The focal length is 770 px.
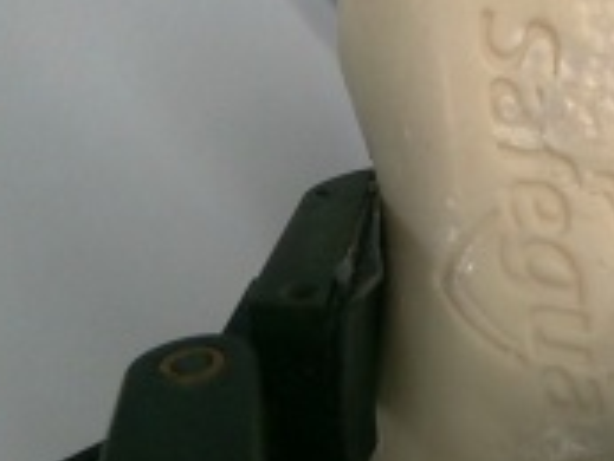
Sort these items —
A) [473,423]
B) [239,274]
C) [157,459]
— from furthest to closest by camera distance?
[239,274]
[473,423]
[157,459]

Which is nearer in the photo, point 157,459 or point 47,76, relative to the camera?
point 157,459

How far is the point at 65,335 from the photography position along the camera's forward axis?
20.5cm

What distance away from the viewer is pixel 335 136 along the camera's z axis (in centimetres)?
20.2

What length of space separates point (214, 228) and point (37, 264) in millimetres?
43

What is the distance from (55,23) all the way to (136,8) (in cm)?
2.1

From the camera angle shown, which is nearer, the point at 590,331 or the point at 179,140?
the point at 590,331

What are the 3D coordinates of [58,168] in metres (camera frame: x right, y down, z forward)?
(-0.060, -0.016, 0.210)

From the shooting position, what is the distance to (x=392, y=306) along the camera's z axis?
0.090 meters

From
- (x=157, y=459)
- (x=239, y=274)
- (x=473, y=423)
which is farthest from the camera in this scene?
(x=239, y=274)

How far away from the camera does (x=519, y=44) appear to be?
8.0 centimetres

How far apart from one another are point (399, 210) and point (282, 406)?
0.083 ft

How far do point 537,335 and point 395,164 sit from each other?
0.082 ft

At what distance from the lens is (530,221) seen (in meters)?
0.081

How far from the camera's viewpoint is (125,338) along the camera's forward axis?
0.203 metres

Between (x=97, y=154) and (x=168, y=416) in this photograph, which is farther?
(x=97, y=154)

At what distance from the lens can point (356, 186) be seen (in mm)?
100

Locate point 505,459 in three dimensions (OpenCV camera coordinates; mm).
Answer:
(22, 25, 82)

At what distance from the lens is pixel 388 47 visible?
85mm

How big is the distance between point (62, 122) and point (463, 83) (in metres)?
0.151

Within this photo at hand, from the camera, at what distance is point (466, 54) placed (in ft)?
0.266

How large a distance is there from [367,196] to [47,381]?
133mm

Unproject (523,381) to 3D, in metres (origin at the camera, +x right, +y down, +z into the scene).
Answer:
(0.023, 0.016, 0.082)
